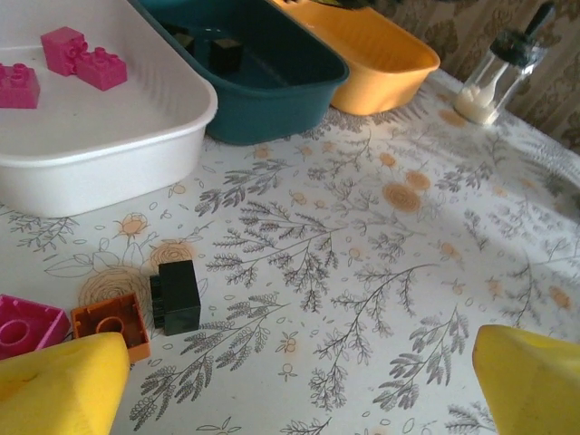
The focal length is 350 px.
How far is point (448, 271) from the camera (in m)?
0.296
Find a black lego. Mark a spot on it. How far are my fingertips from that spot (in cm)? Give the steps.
Where the fingertips would meet: pixel (299, 347), depth ~ 9.4 cm
Black lego: pixel (177, 296), depth ~ 19.0 cm
Forward = object depth - fingertip depth = 19.0 - 9.4 = 9.6 cm
Right of the fingertips ~ -6.4 cm
Down from the fingertips ~ 0.8 cm
Total distance = sqrt(forward**2 + right**2 + down**2) = sqrt(9.6**2 + (-6.4)**2 + 0.8**2) = 11.6 cm
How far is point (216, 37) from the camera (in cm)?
45.0
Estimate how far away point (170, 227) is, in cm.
25.5
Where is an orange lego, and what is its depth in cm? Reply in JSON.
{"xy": [111, 322], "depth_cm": 18.4}
